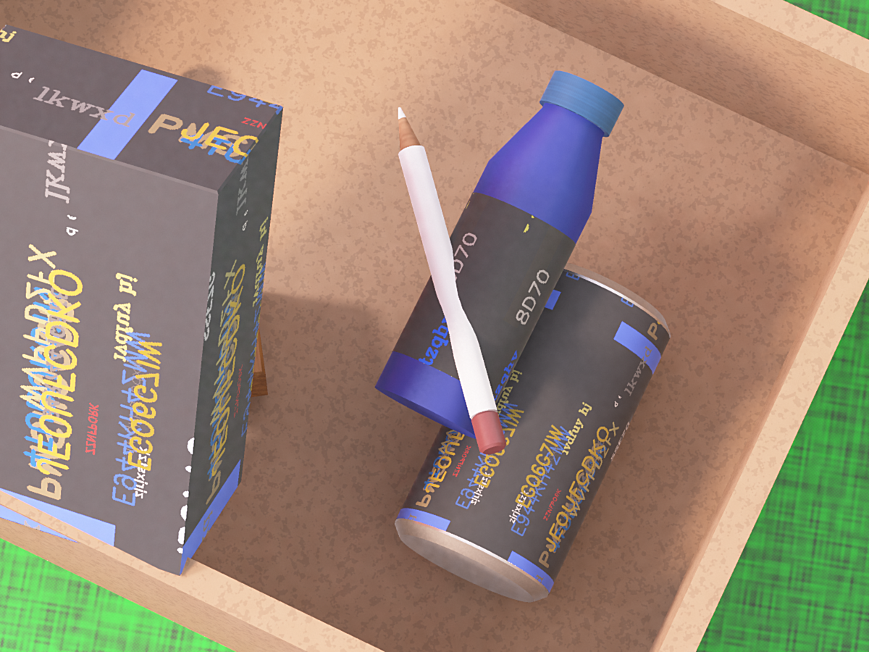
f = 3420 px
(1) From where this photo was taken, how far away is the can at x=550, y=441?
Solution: Estimated at 1.31 m.
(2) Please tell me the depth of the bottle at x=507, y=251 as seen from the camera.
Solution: 1.29 m or so.
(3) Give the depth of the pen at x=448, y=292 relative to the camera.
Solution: The pen at x=448, y=292 sits about 1.29 m away.
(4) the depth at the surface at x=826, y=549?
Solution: The camera is 1.37 m from the surface at x=826, y=549.
